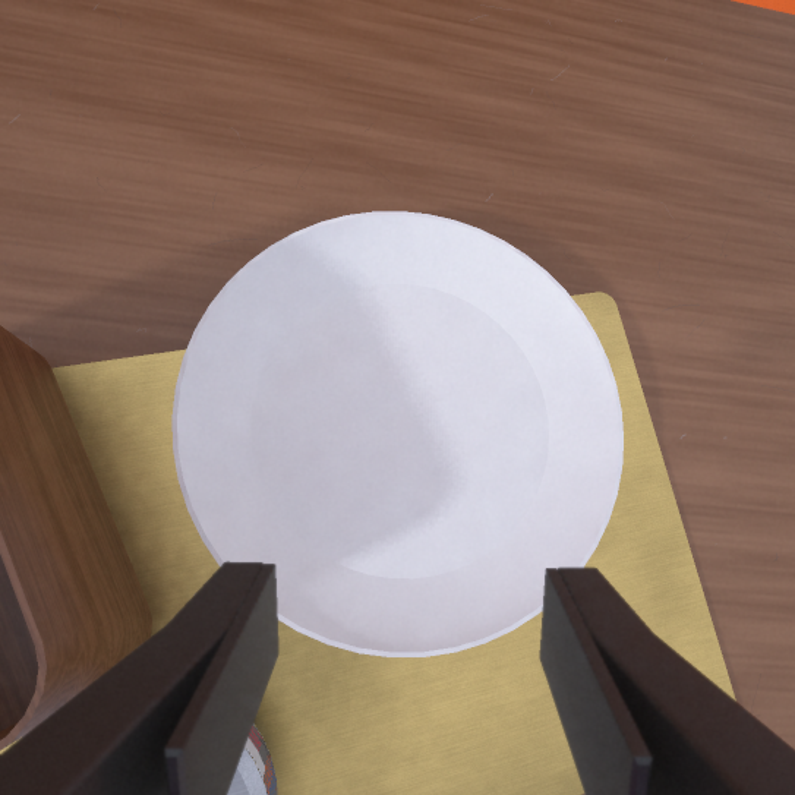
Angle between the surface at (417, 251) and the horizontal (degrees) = 28
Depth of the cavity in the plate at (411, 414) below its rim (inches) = 0.6
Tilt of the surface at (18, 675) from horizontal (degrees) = 0
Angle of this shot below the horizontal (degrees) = 73
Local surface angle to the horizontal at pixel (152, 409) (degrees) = 0
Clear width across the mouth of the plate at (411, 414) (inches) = 6.9
